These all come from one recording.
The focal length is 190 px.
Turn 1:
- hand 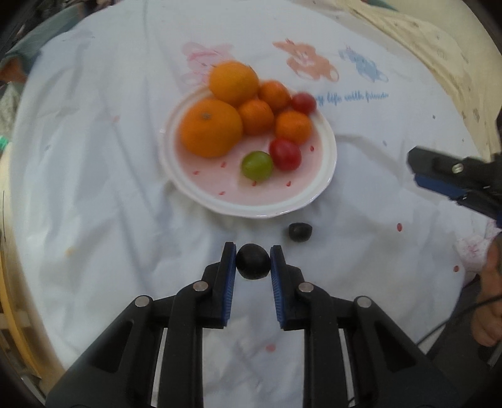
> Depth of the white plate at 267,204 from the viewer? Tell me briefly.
Approximately 0.184 m.
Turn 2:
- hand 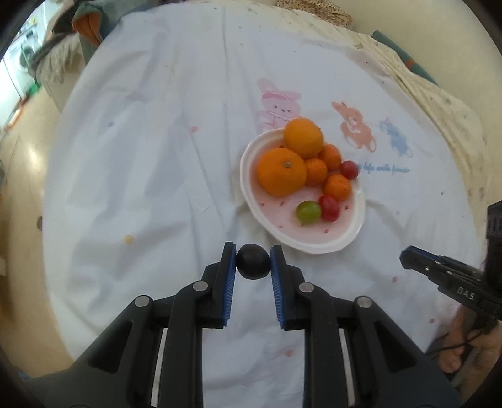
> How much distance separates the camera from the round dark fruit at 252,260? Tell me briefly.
The round dark fruit at 252,260 sits about 0.109 m away.
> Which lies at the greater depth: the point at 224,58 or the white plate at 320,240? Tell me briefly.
It would be the point at 224,58.
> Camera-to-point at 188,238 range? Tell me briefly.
Maybe 0.193 m.
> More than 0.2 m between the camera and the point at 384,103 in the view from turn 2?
Yep
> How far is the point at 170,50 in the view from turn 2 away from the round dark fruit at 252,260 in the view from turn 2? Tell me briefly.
Looks like 0.439 m.
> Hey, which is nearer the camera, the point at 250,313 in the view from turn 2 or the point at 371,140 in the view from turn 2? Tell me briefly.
That's the point at 250,313 in the view from turn 2.
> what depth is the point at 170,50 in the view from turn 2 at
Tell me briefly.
0.292 m, roughly.
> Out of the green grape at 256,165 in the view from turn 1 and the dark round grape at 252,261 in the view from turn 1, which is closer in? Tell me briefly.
That's the dark round grape.
